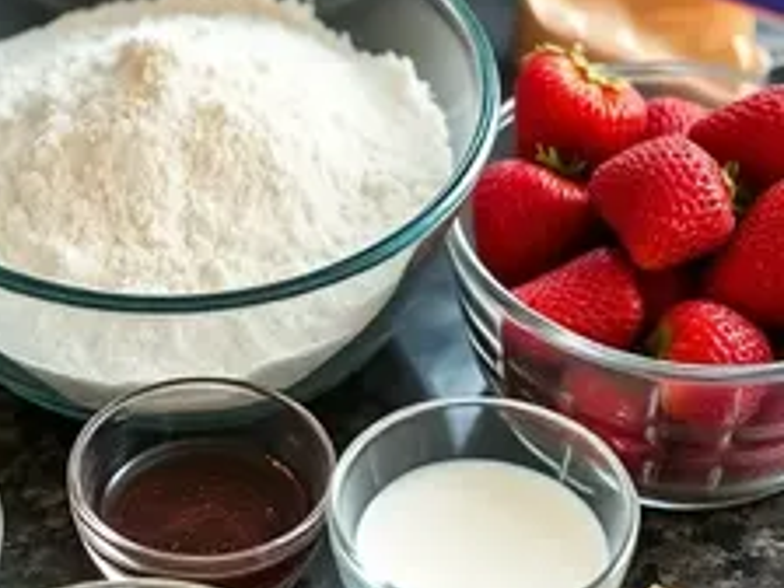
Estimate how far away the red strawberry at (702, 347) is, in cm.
99.2
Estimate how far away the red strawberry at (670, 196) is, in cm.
100.7
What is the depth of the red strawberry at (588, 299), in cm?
101.3
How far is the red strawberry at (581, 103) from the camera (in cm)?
106.0
